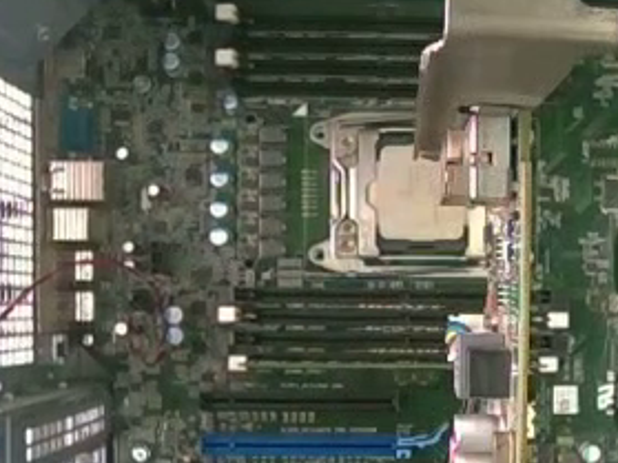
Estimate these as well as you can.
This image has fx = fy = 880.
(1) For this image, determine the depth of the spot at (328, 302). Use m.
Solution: 0.402
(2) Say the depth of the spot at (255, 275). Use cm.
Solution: 40.8
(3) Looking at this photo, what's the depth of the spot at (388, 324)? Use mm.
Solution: 398
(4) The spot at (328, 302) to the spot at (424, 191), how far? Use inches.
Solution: 2.6
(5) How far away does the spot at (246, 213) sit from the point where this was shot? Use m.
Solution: 0.411
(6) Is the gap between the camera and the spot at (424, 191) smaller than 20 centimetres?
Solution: No
